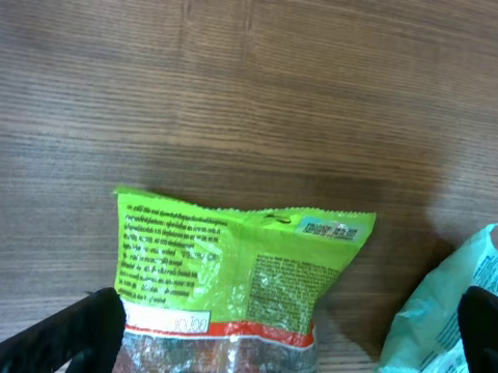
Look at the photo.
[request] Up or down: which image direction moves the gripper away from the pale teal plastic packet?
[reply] Up
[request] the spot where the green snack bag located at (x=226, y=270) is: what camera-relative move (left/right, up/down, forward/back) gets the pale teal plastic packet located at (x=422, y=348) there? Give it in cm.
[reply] Left 12cm, up 6cm and back 3cm
